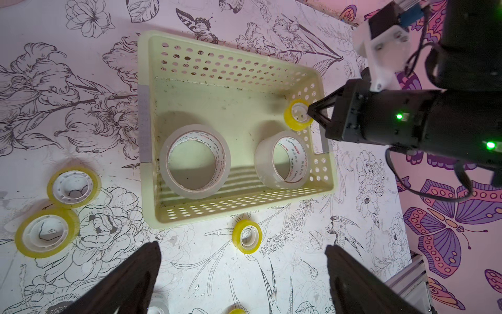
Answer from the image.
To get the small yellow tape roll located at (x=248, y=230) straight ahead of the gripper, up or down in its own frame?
down
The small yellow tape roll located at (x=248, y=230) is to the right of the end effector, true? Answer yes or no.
yes
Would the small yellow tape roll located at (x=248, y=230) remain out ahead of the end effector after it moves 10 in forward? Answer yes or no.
no
